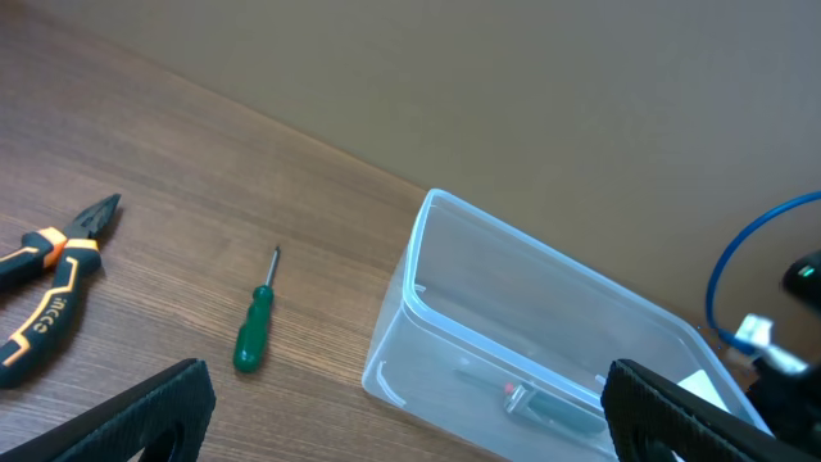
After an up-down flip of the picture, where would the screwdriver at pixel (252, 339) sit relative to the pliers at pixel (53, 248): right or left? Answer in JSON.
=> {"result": "right"}
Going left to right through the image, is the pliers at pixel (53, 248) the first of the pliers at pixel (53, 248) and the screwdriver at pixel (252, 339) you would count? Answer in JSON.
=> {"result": "yes"}
